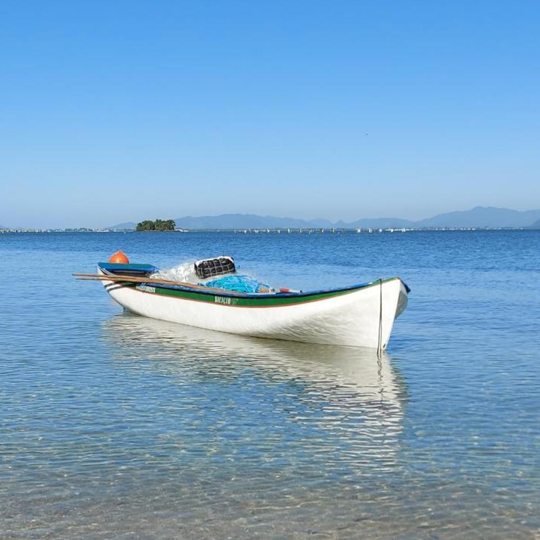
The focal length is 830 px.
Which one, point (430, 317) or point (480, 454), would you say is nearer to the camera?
point (480, 454)

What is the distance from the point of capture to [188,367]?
69.7 ft

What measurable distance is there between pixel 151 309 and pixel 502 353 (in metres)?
13.4

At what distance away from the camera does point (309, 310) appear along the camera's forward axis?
77.5 ft

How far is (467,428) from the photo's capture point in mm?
14125

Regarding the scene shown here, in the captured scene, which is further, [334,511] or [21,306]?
[21,306]

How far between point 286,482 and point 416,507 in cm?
189

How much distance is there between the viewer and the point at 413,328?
30.3 metres

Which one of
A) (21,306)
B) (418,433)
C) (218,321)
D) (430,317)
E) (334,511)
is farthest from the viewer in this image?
(21,306)

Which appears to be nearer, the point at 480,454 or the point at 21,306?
the point at 480,454

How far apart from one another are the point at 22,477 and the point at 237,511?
3.21 meters

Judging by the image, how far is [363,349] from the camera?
2345cm

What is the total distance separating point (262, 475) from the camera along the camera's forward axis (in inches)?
449

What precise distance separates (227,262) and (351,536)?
21.1 metres

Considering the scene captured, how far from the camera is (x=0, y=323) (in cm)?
3163

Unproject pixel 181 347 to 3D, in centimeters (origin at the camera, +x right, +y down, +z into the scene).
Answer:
(-267, 237, 2491)

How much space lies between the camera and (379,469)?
1164 cm

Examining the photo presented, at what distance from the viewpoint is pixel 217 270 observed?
2944 centimetres

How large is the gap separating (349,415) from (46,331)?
1694cm

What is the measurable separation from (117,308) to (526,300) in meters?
20.2

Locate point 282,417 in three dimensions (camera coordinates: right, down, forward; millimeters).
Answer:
(226, 2766, 15319)

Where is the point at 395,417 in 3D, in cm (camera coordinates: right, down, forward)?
(231, 272, 1517)

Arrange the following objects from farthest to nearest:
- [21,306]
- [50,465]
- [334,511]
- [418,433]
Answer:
[21,306] > [418,433] > [50,465] > [334,511]
